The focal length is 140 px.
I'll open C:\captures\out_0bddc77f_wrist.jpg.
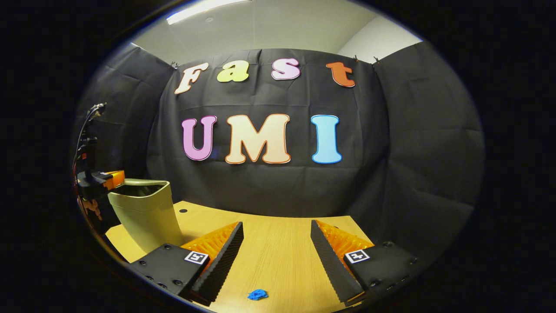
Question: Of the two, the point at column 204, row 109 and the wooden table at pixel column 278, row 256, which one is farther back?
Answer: The point at column 204, row 109.

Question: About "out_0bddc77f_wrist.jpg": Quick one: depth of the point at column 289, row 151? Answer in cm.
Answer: ~68.1 cm.

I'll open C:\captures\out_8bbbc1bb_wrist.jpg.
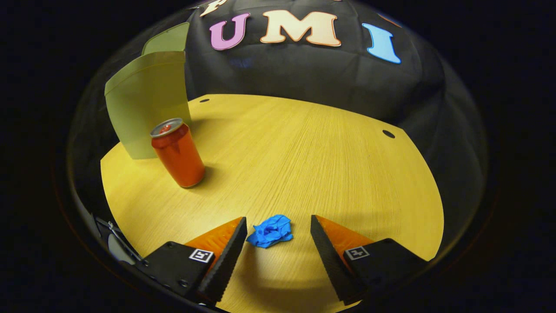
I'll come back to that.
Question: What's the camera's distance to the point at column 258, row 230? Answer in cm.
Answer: ~14.5 cm.

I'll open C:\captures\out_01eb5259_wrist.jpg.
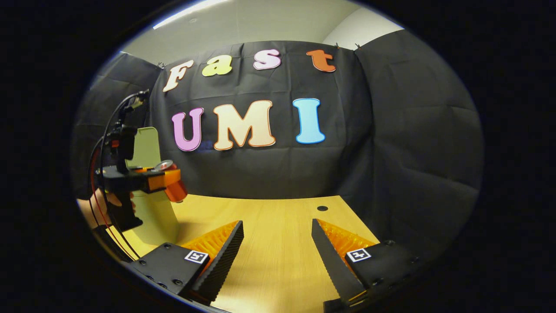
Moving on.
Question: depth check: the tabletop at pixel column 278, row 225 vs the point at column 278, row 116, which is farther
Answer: The point at column 278, row 116.

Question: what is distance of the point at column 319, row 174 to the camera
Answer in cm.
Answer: ~71.5 cm.

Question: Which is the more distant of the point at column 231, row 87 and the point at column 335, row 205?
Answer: The point at column 231, row 87.

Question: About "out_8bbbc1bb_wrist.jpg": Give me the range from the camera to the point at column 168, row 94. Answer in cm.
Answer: ~20.3 cm.

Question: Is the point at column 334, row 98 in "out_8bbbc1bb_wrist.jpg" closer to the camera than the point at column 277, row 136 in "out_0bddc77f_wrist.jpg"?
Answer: Yep.

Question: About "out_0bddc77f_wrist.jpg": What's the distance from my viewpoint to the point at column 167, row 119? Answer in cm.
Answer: ~77.7 cm.

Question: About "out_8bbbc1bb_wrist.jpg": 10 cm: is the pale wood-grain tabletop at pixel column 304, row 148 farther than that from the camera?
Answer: Yep.

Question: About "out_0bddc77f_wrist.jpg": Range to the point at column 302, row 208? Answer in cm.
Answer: ~70.0 cm.

